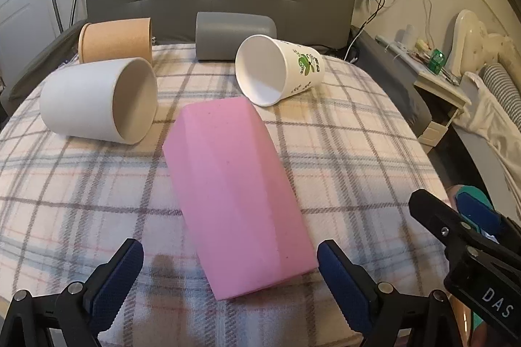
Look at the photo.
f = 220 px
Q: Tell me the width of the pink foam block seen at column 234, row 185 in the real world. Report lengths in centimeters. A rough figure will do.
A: 6 centimeters wide.
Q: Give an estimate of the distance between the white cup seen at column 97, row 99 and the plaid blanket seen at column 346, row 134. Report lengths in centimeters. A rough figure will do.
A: 22 centimeters or so.
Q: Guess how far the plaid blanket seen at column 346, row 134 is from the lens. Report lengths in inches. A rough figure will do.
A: About 8 inches.
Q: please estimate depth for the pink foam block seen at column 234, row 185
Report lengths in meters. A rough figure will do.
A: Roughly 0.10 meters.
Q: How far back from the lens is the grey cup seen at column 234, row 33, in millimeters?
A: 228 millimeters.
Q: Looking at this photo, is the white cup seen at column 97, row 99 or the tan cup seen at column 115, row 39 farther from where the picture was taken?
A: The tan cup is more distant.
